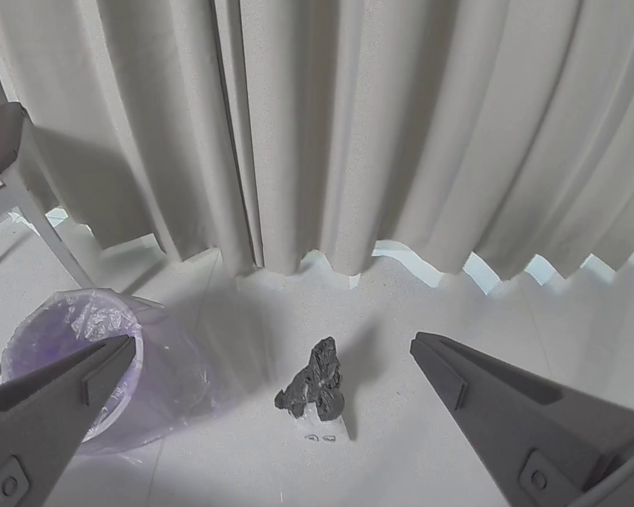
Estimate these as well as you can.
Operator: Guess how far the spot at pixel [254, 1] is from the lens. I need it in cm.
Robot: ~25.5 cm
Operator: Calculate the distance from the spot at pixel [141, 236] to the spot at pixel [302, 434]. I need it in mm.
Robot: ~644 mm
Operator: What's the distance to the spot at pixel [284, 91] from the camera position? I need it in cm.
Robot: ~34.8 cm
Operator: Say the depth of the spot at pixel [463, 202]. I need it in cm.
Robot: ~53.9 cm
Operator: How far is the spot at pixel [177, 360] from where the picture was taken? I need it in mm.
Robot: ~374 mm
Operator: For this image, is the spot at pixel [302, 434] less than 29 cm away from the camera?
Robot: No
